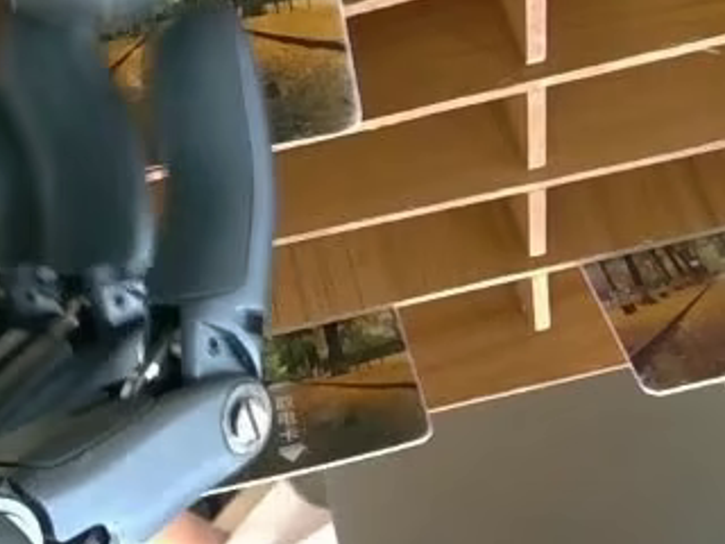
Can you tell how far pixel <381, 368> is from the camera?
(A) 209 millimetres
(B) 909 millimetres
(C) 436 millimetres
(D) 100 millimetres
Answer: (A) 209 millimetres
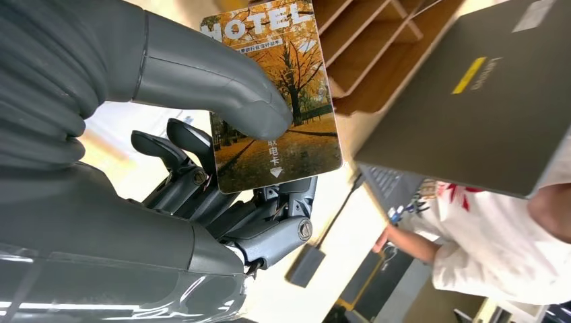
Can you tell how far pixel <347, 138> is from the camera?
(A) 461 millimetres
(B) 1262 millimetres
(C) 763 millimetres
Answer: (A) 461 millimetres
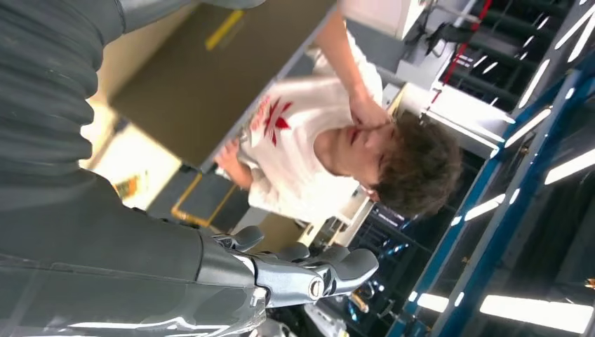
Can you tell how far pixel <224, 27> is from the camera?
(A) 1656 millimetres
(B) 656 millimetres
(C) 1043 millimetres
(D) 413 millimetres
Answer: (D) 413 millimetres
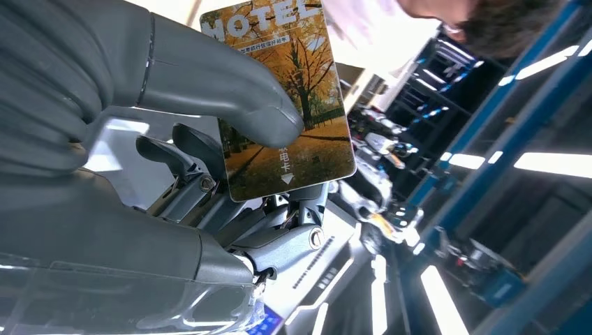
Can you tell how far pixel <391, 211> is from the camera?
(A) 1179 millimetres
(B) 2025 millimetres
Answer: (B) 2025 millimetres
